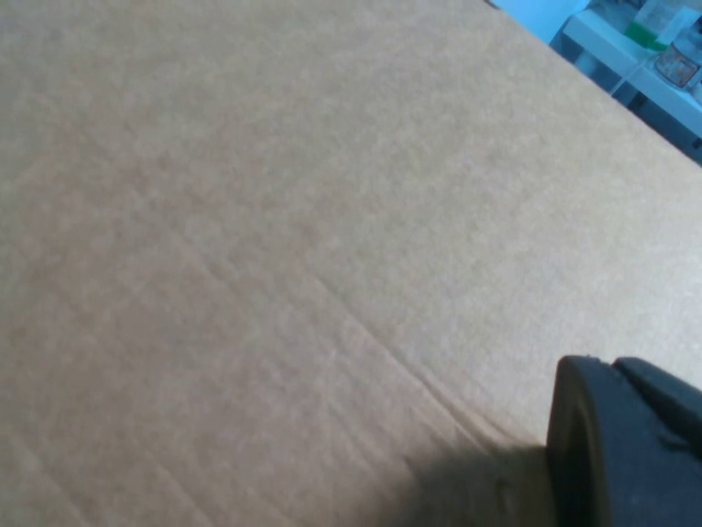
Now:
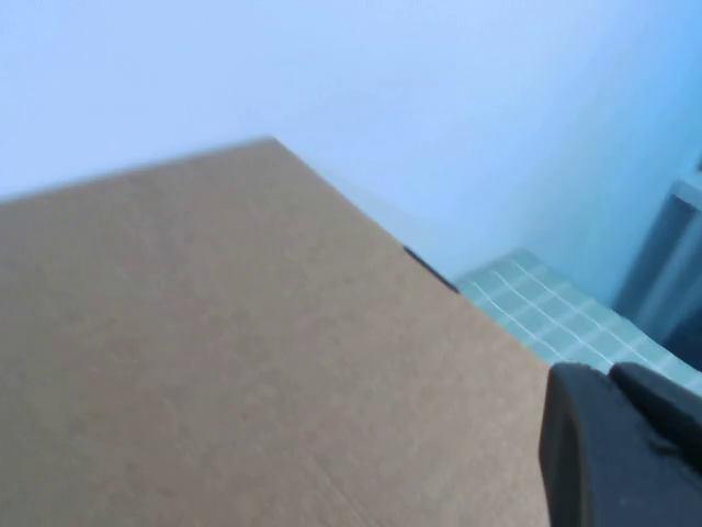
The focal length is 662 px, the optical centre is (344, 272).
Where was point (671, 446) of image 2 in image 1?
on the gripper
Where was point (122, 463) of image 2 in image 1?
out of view
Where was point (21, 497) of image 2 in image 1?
out of view
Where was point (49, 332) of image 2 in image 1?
out of view
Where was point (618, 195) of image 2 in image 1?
out of view
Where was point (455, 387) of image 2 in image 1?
[518, 135]
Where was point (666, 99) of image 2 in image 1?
out of view
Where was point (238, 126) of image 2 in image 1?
out of view
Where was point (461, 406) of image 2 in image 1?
[533, 167]
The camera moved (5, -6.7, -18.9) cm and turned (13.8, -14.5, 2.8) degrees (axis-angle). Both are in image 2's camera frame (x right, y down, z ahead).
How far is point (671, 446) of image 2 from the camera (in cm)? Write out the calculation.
Same point in image 1: it moves with the camera, so can't triangulate
Estimated depth ≈ 8.7 cm
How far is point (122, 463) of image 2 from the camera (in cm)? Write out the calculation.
Same point in image 1: out of view, so can't triangulate
Estimated depth ≈ 33.9 cm
